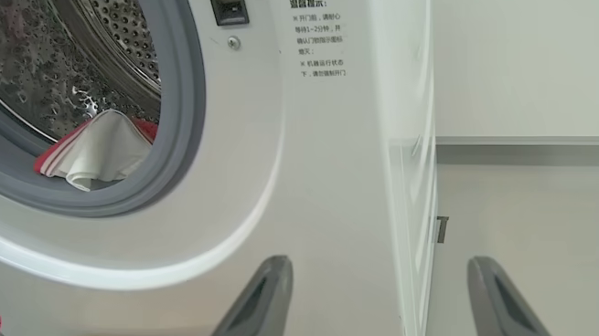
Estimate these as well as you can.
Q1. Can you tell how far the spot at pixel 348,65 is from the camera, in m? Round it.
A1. about 0.30 m

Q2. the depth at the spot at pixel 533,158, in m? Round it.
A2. about 1.01 m

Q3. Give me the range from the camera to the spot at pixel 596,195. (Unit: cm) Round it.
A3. about 83 cm

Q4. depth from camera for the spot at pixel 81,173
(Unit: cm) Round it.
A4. about 45 cm

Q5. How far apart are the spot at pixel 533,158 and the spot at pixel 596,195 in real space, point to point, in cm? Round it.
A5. about 20 cm

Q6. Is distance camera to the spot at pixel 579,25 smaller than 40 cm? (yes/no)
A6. no

